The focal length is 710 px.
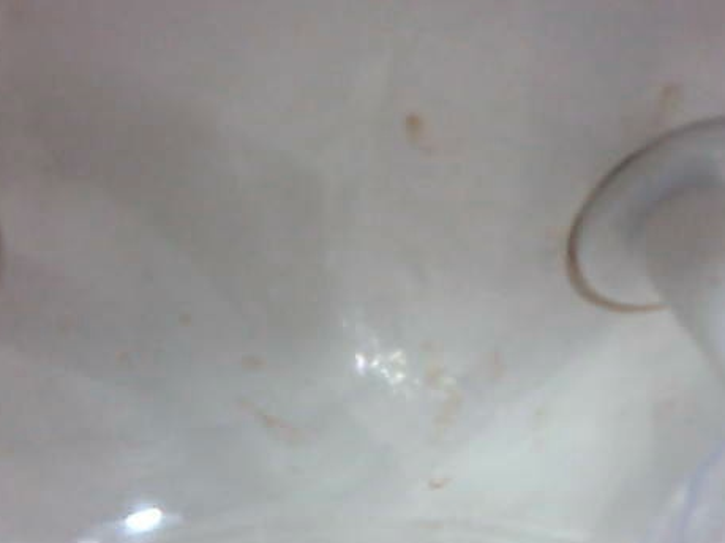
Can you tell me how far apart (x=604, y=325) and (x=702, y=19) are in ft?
0.160

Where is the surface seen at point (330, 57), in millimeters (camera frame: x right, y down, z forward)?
(-3, -22, 76)

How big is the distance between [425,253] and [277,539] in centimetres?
6.6

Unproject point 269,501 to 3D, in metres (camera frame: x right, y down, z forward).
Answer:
(-0.016, 0.040, 0.125)

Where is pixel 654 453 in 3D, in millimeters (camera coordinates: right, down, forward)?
(59, 37, 140)

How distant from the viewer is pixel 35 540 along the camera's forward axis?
0.392 feet

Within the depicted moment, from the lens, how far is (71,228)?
0.084 meters

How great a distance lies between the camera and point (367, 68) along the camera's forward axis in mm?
77

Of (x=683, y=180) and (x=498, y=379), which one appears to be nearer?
(x=683, y=180)

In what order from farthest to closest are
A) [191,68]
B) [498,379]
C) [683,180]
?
[498,379], [683,180], [191,68]

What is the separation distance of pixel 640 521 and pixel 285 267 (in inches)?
4.31

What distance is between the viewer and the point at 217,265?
9.0 cm

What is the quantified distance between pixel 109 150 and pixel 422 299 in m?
0.045

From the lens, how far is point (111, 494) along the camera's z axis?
0.116 m

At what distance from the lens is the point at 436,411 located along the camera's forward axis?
0.119 m

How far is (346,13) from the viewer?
0.073 meters

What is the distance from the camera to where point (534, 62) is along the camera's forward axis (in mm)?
80

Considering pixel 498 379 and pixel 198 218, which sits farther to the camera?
pixel 498 379

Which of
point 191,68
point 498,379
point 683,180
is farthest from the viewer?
point 498,379

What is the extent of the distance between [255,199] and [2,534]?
75 millimetres

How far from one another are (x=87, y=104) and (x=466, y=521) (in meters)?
0.107

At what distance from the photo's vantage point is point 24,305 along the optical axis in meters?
0.089

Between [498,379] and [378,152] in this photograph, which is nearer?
[378,152]
